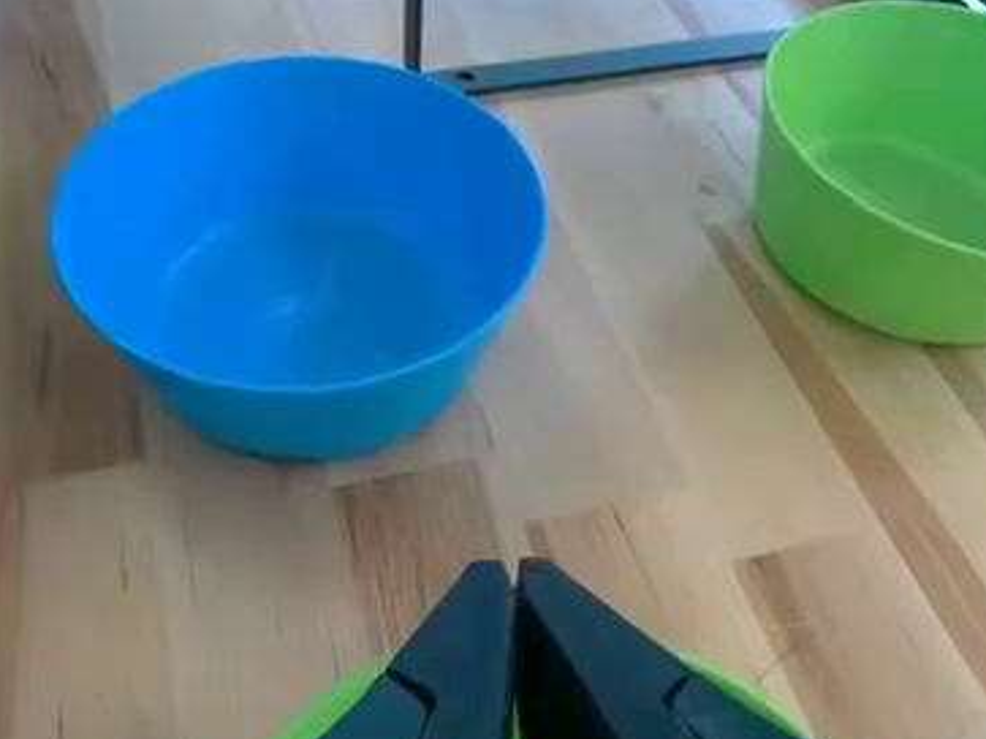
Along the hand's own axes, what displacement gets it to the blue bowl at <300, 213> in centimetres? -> Left by 5.2 cm, up by 2.8 cm, forward by 18.4 cm
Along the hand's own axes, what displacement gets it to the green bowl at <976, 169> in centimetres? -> Right by 17.4 cm, up by 4.0 cm, forward by 21.7 cm
